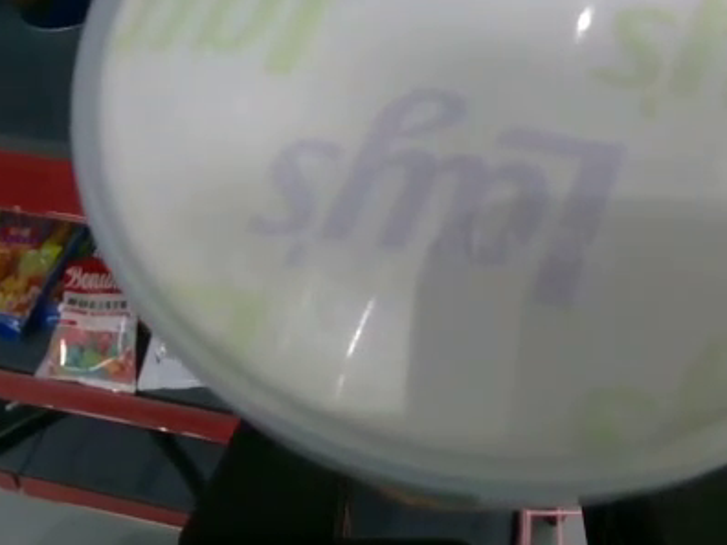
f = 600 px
Prompt: Less than 300 mm from the camera: is that where point (127, 360) is?
Response: Nope.

Prompt: What is the distance between point (32, 417) and point (116, 410), measured point to point? (Unit: millimetres) Answer in a sentence.
Response: My estimate is 492 mm.

Prompt: Between point (164, 512) and point (105, 364), how far is it? (Unit: millimetres) Answer in a sentence.
Response: I'd say 431 mm.

Prompt: How far does point (32, 417) lie from the point of view of this shot? (Unit: millimetres) Answer in a sentence.
Response: It's roughly 1147 mm from the lens.

Prompt: So how far away from us is point (0, 386) in this picture? (Unit: millimetres) Answer in a sentence.
Response: That's 792 mm.

